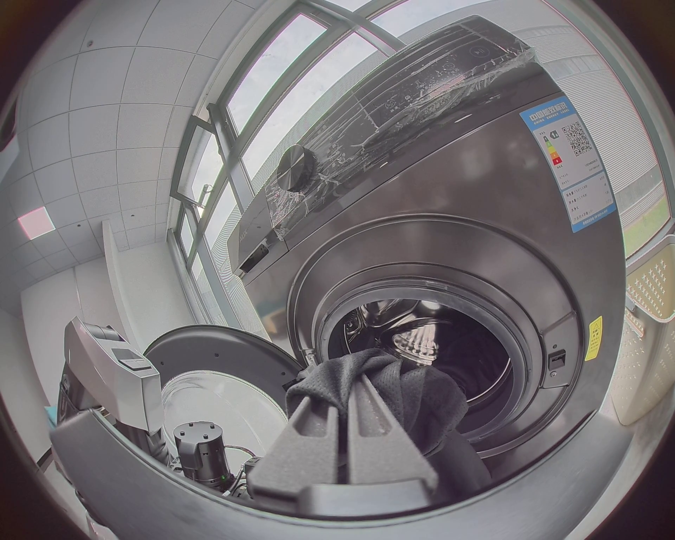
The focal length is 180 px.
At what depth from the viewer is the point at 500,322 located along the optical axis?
0.14 meters

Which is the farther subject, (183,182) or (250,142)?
(183,182)

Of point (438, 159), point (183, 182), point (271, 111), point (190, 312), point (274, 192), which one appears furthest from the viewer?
point (190, 312)

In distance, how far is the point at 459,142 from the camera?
11.7cm

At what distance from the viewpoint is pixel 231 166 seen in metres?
1.41

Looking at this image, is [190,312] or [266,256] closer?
[266,256]

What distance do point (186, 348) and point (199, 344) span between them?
0.03 meters

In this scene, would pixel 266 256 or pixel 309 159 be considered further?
pixel 266 256

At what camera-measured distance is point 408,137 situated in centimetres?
13.6

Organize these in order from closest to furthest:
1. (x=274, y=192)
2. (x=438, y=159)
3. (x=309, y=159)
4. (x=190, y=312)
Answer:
(x=438, y=159), (x=309, y=159), (x=274, y=192), (x=190, y=312)

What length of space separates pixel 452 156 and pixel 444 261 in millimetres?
98

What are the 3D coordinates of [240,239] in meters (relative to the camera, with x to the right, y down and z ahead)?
(-0.197, -0.060, 0.338)

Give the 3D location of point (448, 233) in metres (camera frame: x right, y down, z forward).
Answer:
(0.103, -0.034, 0.153)

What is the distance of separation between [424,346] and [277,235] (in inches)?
20.48

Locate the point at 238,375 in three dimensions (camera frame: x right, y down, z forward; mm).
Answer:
(-186, 198, 283)

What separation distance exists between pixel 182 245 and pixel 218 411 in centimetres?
417.1

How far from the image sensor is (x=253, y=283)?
364 mm

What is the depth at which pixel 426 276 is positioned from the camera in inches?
7.09

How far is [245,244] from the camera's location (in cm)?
32.5

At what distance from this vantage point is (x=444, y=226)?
0.500 ft

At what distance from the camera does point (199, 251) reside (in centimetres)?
237.1

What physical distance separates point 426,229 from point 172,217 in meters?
4.34

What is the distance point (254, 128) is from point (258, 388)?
183.4 centimetres
